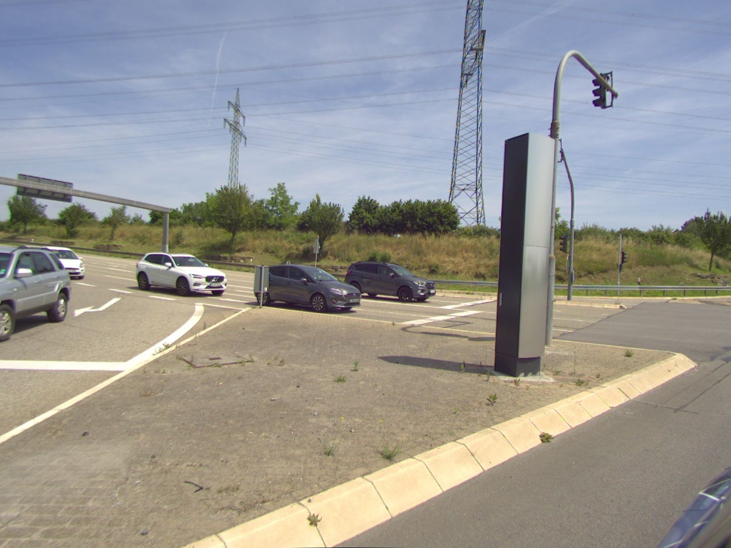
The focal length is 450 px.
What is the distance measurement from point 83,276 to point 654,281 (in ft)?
135

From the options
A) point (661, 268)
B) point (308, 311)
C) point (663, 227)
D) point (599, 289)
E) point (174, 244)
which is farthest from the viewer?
point (174, 244)

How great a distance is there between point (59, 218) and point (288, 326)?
3230 inches

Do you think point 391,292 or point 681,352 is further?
point 391,292

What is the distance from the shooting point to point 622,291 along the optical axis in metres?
35.8

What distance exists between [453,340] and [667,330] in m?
7.66

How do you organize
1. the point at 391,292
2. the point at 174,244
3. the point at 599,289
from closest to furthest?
the point at 391,292
the point at 599,289
the point at 174,244

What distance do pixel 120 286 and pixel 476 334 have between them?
17260mm

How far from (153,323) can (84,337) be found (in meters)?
1.99

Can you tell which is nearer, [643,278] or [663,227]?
[643,278]

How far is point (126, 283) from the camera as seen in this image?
2169 centimetres

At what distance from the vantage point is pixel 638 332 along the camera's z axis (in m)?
11.9

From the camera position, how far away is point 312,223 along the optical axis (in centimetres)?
4571

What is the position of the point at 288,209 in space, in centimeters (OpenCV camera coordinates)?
(-967, -778, 5632)

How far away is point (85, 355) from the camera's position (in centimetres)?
707

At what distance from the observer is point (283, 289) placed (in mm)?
15377

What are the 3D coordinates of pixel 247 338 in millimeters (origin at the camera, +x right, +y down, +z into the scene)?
(-2119, 1100, 8045)

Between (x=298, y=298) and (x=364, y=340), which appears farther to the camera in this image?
(x=298, y=298)

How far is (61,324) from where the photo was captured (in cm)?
1025

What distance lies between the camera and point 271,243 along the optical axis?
5184 cm

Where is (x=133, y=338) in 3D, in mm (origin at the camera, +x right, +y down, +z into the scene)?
(-4539, 1203, 8718)

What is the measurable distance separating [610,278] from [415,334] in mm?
33793

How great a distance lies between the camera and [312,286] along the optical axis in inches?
577
